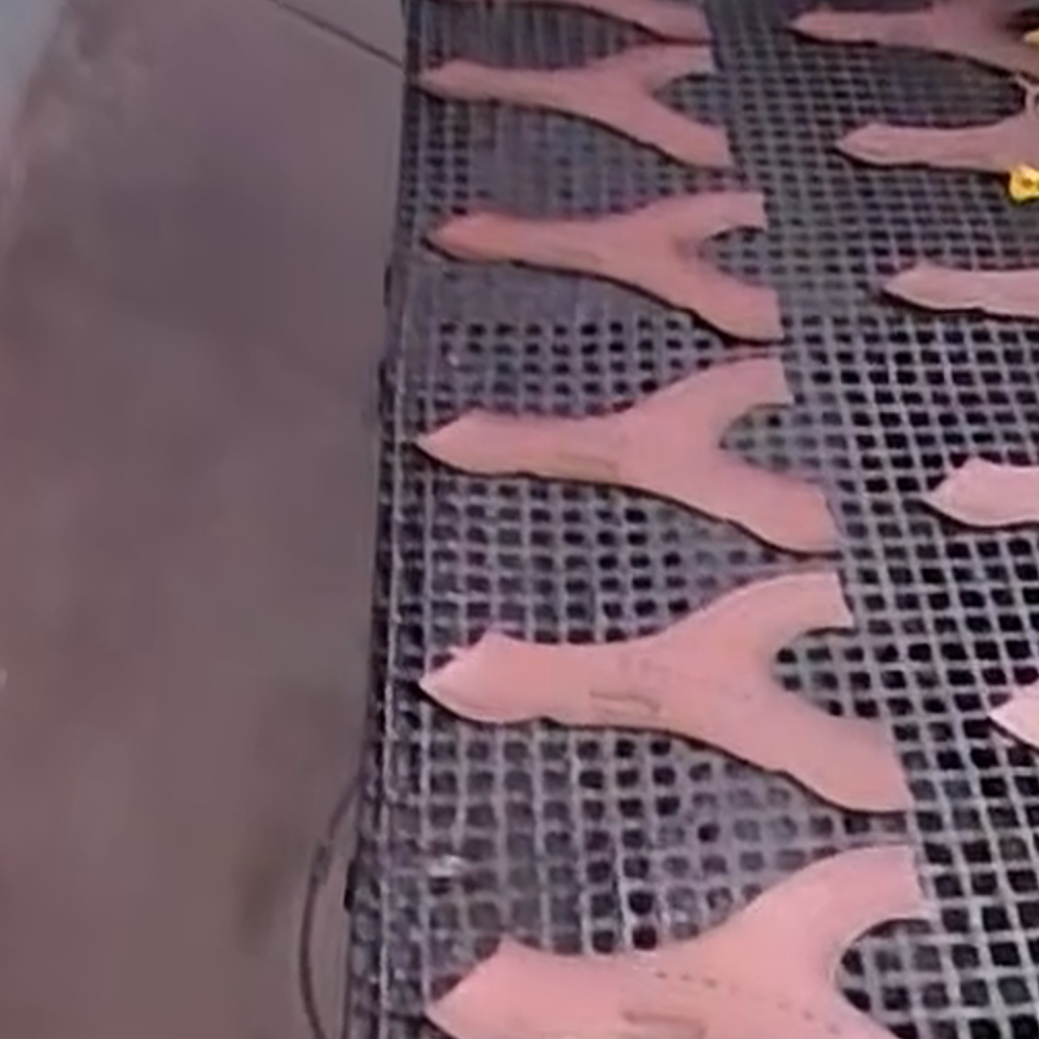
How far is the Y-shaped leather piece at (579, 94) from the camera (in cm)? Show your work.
Edge pixels: (419, 72), (731, 158)
True span ≈ 23.0 cm
Span in the image = √((731 − 419)² + (158 − 72)²) = 324 px
Focal length ≈ 1630 px
Distance from the camera = focal length × true span ÷ span in the image = 1630 × 23.0 ÷ 324 = 115.7 cm
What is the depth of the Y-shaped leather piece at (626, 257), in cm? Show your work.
Edge pixels: (435, 228), (765, 225)
True span ≈ 20.9 cm
Span in the image = √((765 − 435)² + (228 − 225)²) = 330 px
Distance from the camera = focal length × true span ÷ span in the image = 1630 × 20.9 ÷ 330 = 103.2 cm
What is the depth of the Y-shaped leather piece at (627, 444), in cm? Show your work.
Edge pixels: (418, 438), (837, 543)
True span ≈ 23.9 cm
Span in the image = √((837 − 418)² + (543 − 438)²) = 432 px
Distance from the camera = focal length × true span ÷ span in the image = 1630 × 23.9 ÷ 432 = 90.2 cm
